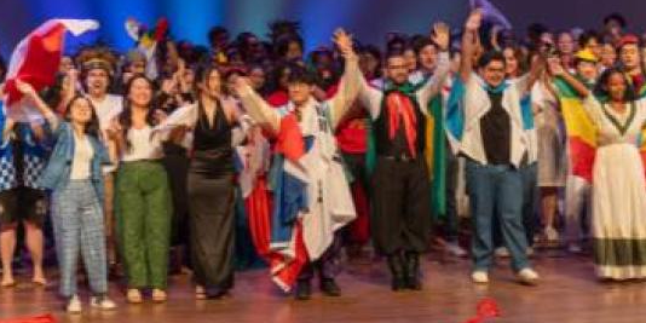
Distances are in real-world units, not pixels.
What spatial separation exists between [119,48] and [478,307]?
238 inches

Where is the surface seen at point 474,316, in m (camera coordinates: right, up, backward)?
(0.76, -0.77, -9.13)

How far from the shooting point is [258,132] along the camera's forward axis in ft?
32.3

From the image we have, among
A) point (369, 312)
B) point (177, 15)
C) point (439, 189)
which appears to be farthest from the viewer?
point (177, 15)

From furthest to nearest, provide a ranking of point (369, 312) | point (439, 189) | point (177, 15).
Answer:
point (177, 15)
point (439, 189)
point (369, 312)

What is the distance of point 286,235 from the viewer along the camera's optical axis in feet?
31.7

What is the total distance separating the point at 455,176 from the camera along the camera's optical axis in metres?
11.2

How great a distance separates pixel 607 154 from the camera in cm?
999

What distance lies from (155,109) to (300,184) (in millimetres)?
1072

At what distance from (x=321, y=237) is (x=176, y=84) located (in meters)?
1.50

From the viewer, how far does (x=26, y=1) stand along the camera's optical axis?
1441cm

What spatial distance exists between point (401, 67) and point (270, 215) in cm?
110

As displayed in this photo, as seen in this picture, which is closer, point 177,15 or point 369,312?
point 369,312

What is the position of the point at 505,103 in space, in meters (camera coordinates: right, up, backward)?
(0.99, 0.32, -9.99)

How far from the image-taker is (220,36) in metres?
13.2

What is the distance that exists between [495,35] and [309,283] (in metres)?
2.88

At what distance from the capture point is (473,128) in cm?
996

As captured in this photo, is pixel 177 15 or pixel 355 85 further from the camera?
pixel 177 15

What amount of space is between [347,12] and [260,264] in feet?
15.2

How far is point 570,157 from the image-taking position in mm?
10564

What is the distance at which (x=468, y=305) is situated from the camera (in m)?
9.45

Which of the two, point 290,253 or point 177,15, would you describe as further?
point 177,15

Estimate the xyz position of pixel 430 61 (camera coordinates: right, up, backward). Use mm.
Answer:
(649, 609, -11098)
